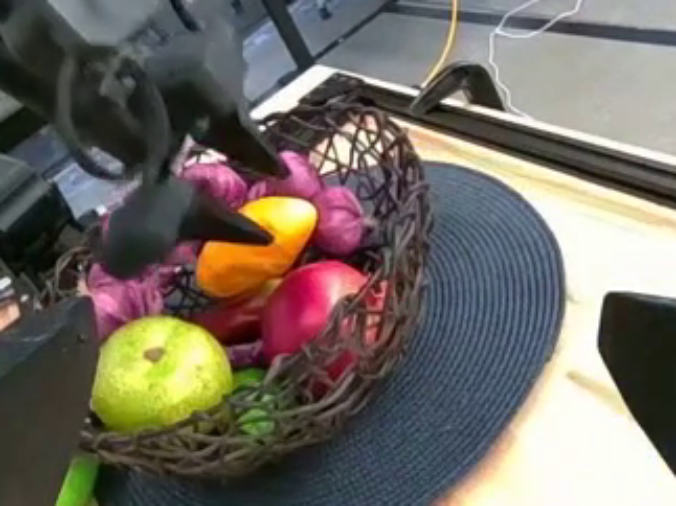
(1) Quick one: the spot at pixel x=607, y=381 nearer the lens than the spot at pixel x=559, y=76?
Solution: yep
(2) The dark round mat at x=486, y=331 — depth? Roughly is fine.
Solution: 44 cm
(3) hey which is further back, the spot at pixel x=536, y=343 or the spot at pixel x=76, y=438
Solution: the spot at pixel x=536, y=343
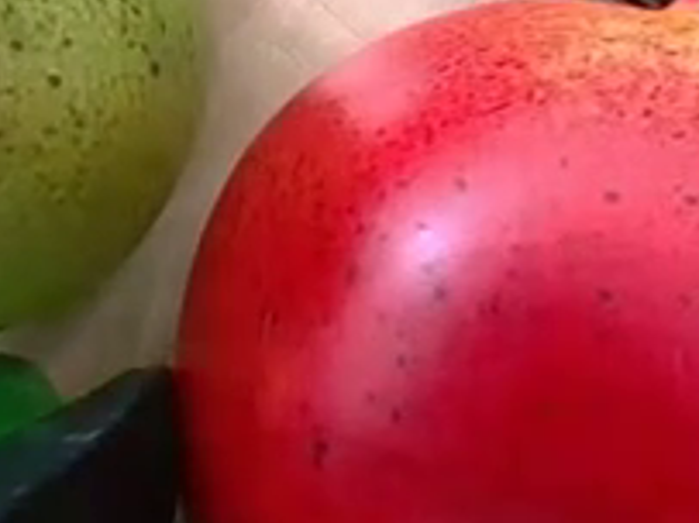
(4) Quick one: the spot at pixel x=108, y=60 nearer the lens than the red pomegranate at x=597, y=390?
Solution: nope
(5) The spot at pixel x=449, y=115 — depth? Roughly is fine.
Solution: 9 cm
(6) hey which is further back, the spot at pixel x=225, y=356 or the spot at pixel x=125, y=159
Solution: the spot at pixel x=125, y=159
